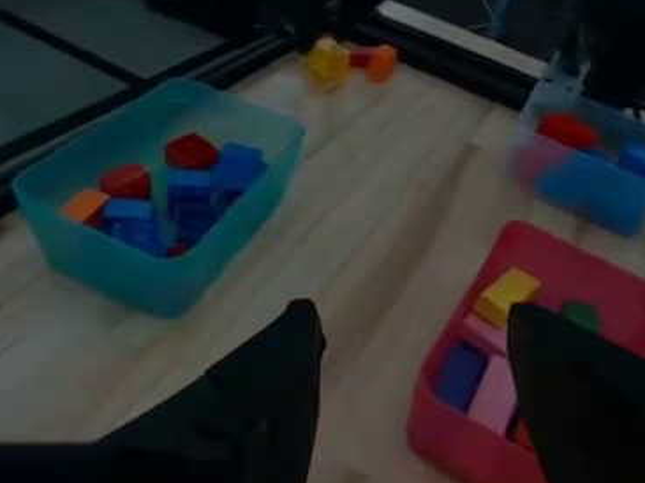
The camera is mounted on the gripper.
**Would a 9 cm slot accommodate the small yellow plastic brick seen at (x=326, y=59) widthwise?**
Yep

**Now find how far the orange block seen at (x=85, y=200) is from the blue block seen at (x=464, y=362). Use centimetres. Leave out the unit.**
28.3

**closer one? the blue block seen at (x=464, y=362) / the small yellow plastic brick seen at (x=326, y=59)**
blue block

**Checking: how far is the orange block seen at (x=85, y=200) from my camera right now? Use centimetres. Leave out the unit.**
39.6

